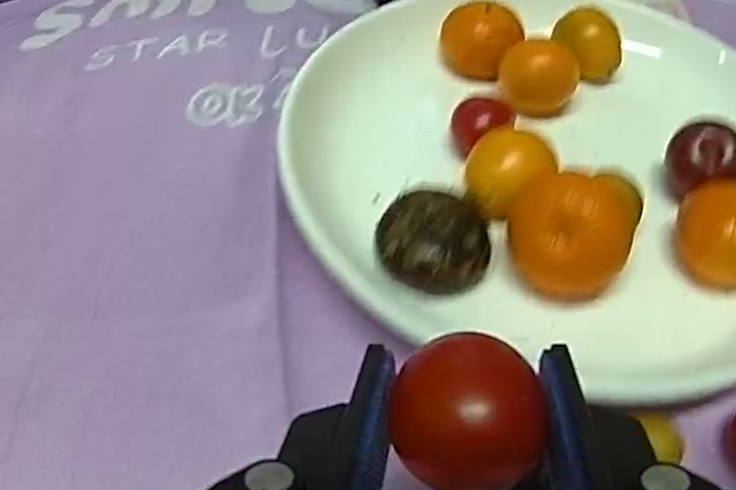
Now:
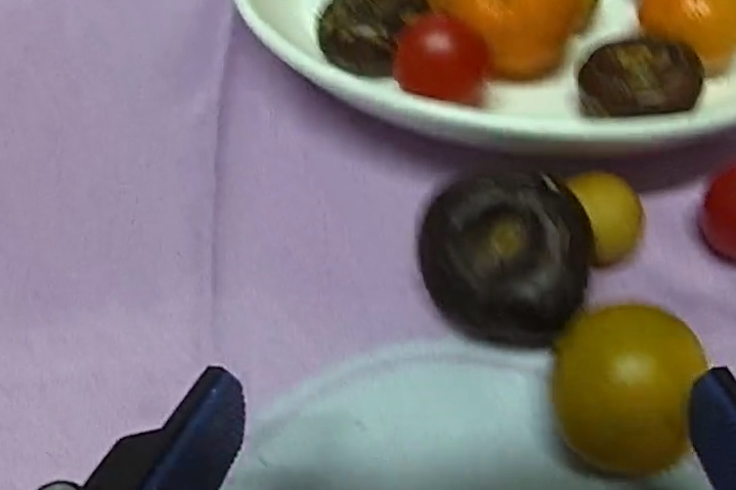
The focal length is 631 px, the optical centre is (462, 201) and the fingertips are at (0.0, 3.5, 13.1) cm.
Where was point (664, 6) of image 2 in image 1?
[705, 228]
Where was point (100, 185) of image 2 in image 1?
[160, 390]
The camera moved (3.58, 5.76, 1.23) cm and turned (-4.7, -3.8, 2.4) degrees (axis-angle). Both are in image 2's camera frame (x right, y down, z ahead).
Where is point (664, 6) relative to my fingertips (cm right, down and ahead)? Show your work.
Match in image 1: (705, 228)
Lens distortion: too large to triangulate
Estimated depth ≈ 20.7 cm
Right of the camera ≈ 7.1 cm
Down from the camera ≈ -6.9 cm
From the fingertips = (right, down, depth) − fingertips = (7.1, -6.9, 20.7) − (0.0, 3.5, 13.1) = (7.1, -10.4, 7.6) cm
Between the fingers? no
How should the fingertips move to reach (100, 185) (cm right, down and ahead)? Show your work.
Match in image 1: (160, 390)
Lens distortion: too large to triangulate
Estimated depth ≈ 19.1 cm
Right of the camera ≈ -12.4 cm
Down from the camera ≈ -0.6 cm
From the fingertips = (right, down, depth) − fingertips = (-12.4, -0.6, 19.1) − (0.0, 3.5, 13.1) = (-12.4, -4.1, 6.0) cm
Between the fingers? no
